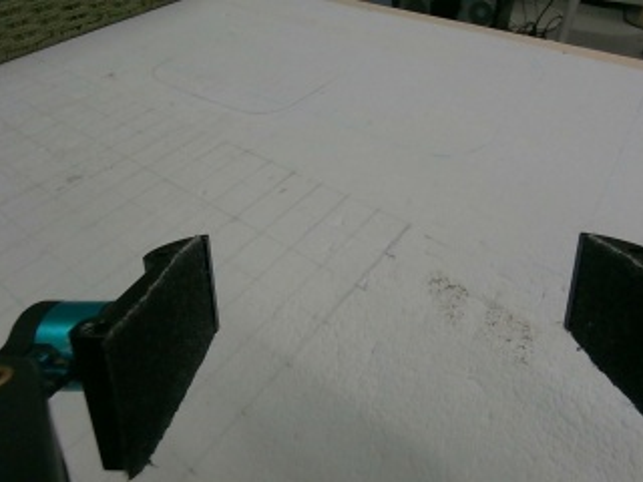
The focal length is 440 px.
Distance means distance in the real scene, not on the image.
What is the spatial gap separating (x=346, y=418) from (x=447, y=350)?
4.8 centimetres

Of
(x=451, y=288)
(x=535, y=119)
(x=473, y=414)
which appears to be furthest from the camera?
(x=535, y=119)

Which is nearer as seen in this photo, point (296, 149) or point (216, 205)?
point (216, 205)

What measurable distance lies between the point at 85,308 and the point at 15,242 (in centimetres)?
19.1

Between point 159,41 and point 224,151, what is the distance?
21.2cm

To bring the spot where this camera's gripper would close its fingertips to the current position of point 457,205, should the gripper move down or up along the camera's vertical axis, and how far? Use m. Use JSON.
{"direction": "up", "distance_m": 0.025}

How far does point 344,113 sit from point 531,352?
201 millimetres

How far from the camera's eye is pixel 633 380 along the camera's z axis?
7.8 cm

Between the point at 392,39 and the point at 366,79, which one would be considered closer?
the point at 366,79

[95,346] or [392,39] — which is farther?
[392,39]

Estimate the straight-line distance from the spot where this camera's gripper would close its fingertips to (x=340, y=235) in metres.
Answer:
0.107

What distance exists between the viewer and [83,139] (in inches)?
11.72

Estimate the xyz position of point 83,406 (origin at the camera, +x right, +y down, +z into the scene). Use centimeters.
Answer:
(-8.7, 6.1, 16.4)

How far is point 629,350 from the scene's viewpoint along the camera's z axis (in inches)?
3.10

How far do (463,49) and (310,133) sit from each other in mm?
182

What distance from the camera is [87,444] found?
0.154m

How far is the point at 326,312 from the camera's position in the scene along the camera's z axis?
18.7 cm

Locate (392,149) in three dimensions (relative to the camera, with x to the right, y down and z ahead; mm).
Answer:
(45, -57, 270)

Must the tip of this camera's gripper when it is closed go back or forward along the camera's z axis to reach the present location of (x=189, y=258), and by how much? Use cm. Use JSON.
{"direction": "back", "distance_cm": 1.8}

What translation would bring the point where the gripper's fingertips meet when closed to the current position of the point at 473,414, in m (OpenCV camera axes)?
(0.039, 0.055, 0.040)

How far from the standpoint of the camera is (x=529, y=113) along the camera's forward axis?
29.2 centimetres

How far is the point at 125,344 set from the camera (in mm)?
67

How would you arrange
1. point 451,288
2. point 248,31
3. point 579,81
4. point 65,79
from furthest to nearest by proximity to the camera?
1. point 248,31
2. point 65,79
3. point 579,81
4. point 451,288

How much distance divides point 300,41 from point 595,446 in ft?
1.239

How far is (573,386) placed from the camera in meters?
0.156

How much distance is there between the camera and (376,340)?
0.176m

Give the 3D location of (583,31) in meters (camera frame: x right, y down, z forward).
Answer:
(1.248, -1.001, 1.997)
